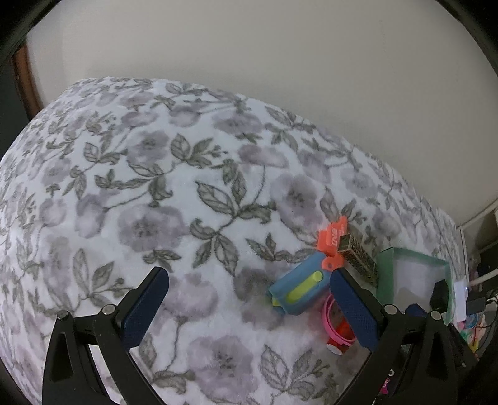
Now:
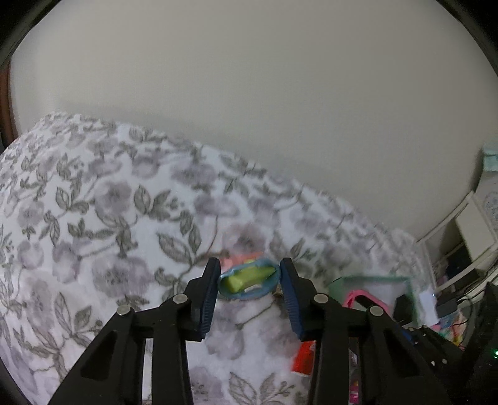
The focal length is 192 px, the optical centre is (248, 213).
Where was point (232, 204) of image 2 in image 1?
[281, 155]
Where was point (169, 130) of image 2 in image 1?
[208, 85]
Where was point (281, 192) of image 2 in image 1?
[332, 150]
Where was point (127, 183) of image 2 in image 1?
[164, 132]
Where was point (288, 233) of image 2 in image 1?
[339, 191]
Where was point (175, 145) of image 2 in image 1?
[217, 96]
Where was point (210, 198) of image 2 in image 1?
[256, 147]
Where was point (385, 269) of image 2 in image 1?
[429, 249]
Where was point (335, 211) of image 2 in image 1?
[384, 177]
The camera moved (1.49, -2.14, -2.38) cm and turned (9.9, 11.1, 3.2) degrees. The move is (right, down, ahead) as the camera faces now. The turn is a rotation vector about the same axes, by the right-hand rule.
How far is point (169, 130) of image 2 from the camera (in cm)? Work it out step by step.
Match in image 1: (208, 85)
Lens distortion: too large to triangulate
Estimated depth ≈ 36.0 cm
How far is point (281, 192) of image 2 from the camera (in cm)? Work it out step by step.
Match in image 1: (332, 150)
Lens distortion: too large to triangulate
Estimated depth ≈ 34.2 cm
